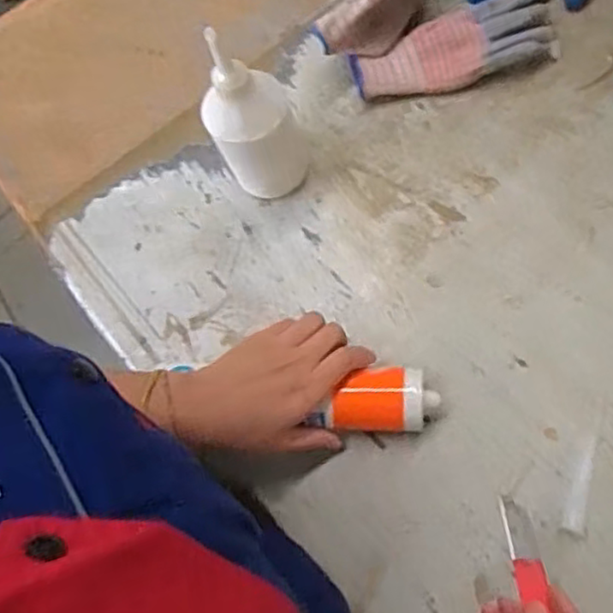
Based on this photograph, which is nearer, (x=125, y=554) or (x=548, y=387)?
(x=125, y=554)

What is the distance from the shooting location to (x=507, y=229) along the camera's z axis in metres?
0.58

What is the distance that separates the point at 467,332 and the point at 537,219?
0.12m

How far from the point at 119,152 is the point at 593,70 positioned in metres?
0.48

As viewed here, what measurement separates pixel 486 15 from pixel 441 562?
0.49m

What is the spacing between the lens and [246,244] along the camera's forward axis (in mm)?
625

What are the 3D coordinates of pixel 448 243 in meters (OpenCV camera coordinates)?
(0.129, -0.058, 0.588)

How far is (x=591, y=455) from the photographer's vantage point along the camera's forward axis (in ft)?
1.71

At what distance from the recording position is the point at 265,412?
19.37 inches

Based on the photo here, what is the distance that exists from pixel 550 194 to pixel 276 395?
0.30 meters

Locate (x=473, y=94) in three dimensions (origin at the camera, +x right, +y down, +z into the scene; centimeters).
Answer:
(16.7, -21.1, 62.7)

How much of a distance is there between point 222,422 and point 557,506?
0.26 meters

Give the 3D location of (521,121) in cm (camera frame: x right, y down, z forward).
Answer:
(20.9, -18.0, 61.0)

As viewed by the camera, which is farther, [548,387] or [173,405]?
[548,387]

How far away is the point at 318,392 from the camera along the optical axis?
0.50 m

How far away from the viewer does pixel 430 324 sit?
0.57 m

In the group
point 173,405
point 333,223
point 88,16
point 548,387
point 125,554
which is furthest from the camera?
point 88,16

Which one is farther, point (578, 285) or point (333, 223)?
point (333, 223)

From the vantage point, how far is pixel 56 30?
2.450ft

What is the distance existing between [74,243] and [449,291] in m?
0.36

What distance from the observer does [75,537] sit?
0.25 m

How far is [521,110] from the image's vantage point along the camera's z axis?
613 millimetres

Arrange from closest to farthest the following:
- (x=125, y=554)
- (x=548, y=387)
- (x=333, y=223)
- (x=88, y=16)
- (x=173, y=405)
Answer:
(x=125, y=554)
(x=173, y=405)
(x=548, y=387)
(x=333, y=223)
(x=88, y=16)
